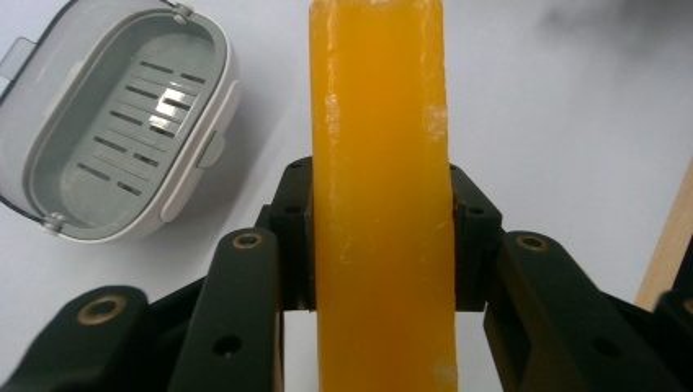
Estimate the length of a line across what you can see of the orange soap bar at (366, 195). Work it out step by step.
Real size ≈ 3.2 cm
Opposite edges: (315, 197), (451, 194)
Size in pixels = √((451 − 315)² + (197 − 194)²) = 136 px
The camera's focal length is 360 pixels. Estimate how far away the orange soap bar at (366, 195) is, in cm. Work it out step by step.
Distance = focal length × real size ÷ size in pixels = 360 × 3.2 ÷ 136 = 8.5 cm
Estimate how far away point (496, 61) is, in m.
0.23
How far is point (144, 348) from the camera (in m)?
0.06
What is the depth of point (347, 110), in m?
0.08
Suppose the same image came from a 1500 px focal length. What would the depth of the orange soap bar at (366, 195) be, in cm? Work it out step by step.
Distance = focal length × real size ÷ size in pixels = 1500 × 3.2 ÷ 136 = 35.3 cm
